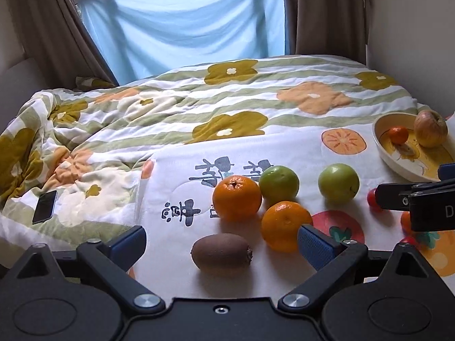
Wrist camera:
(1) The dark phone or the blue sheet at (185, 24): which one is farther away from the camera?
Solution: The blue sheet.
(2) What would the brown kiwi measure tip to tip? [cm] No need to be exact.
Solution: 6 cm.
